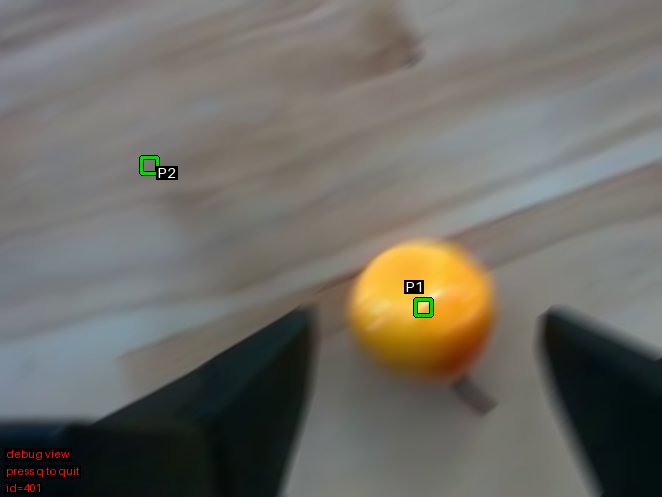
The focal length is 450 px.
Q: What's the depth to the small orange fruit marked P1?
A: 0.092 meters
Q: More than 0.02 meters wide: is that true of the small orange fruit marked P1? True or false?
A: True
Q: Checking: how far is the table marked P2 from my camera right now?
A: 0.111 meters
